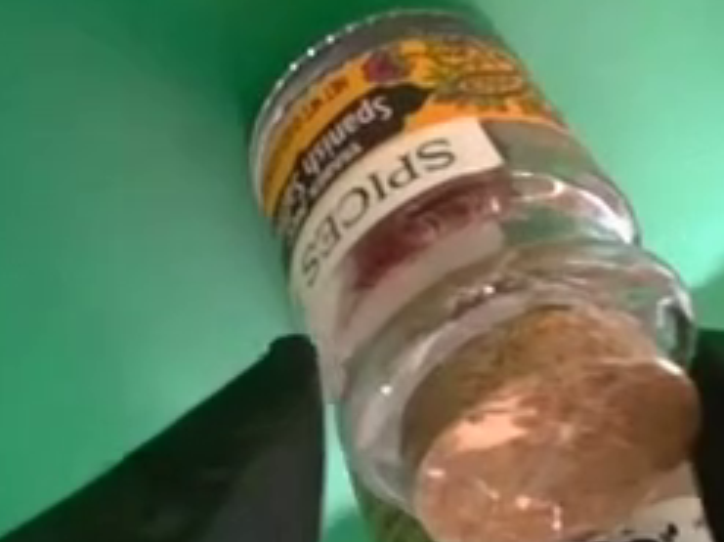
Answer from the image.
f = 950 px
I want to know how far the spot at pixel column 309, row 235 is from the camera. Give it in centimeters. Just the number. 11.4
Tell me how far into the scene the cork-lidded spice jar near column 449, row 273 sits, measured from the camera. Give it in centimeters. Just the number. 9.7
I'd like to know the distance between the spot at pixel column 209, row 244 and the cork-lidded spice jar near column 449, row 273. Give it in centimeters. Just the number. 6.0
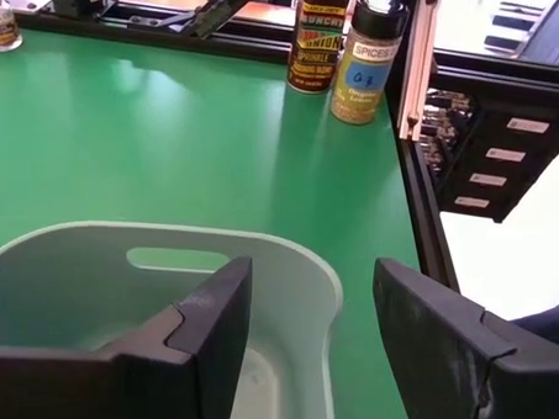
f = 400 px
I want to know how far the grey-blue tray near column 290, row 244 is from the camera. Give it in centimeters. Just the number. 17.2
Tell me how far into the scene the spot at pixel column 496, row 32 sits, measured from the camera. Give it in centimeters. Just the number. 275.1
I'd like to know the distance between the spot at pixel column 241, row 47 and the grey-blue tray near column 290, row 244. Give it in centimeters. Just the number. 33.9
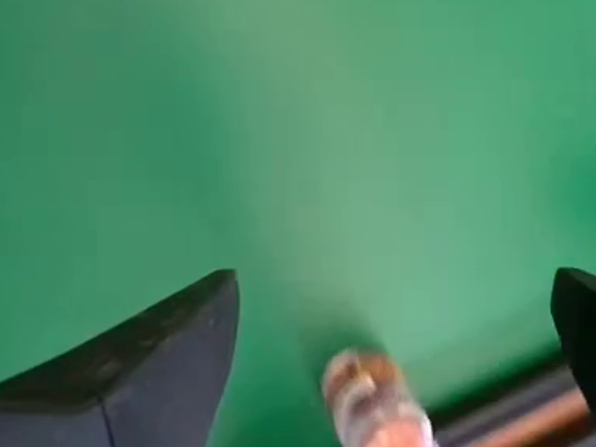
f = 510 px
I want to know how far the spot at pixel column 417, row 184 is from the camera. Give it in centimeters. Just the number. 25.8
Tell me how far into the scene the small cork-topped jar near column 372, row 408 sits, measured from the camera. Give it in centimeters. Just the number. 23.3
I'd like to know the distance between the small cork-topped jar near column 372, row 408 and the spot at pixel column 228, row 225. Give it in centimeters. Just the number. 10.9
